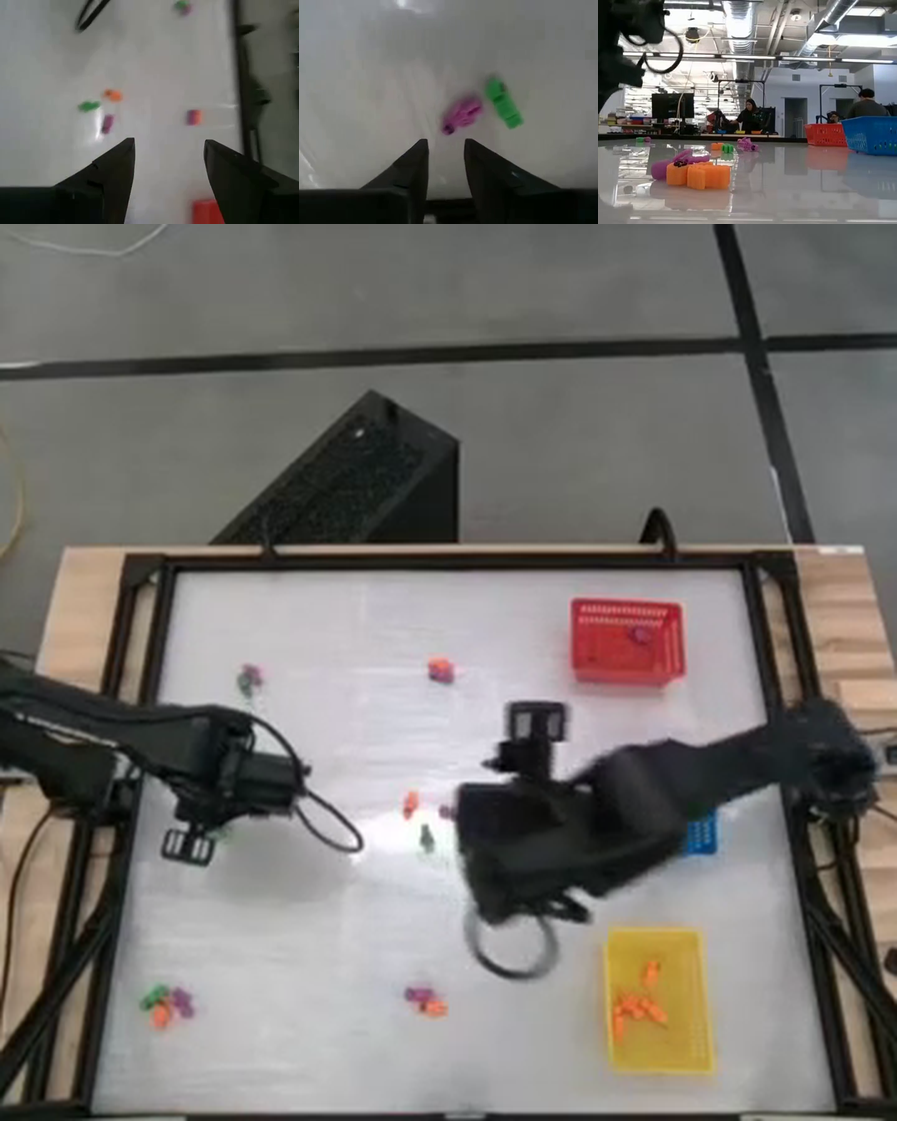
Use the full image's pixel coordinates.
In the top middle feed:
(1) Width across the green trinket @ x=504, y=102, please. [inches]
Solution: 0.4 inches
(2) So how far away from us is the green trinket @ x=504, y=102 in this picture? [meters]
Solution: 0.121 meters
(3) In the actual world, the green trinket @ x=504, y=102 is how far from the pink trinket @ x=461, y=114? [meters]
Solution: 0.027 meters
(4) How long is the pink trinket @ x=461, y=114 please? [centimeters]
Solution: 2.8 centimeters
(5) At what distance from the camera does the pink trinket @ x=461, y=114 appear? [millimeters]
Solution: 130 millimeters
